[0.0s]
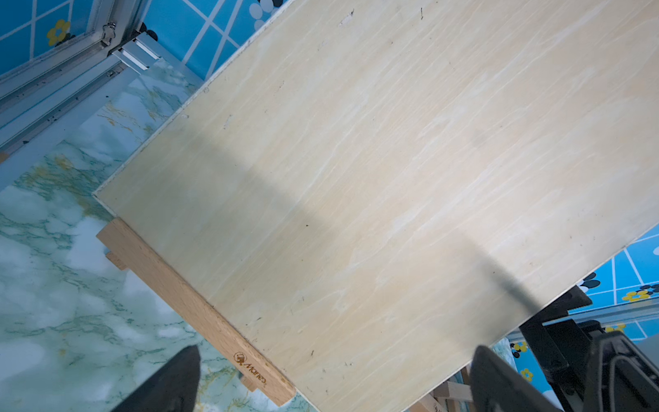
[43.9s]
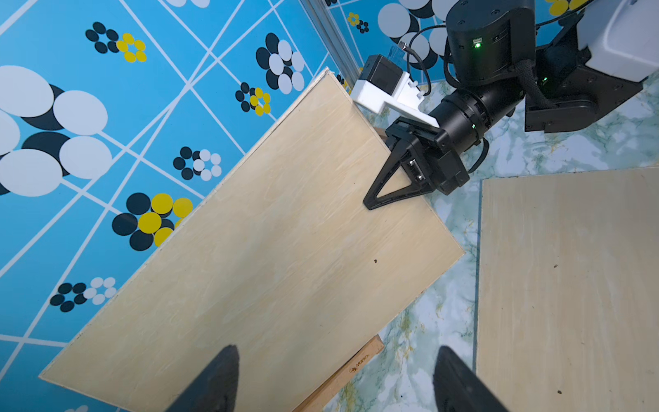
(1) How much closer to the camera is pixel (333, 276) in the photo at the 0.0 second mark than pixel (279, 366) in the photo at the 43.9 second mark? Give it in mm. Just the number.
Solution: 192
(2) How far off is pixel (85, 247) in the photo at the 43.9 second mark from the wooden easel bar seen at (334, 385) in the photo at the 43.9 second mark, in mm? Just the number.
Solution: 418
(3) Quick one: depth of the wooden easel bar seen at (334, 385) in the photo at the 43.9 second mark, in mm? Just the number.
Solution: 448
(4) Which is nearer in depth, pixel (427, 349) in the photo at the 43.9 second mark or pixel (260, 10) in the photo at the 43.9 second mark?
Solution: pixel (427, 349) in the photo at the 43.9 second mark
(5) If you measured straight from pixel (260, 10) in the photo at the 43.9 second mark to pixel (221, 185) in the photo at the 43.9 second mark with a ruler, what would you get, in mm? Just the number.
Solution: 457
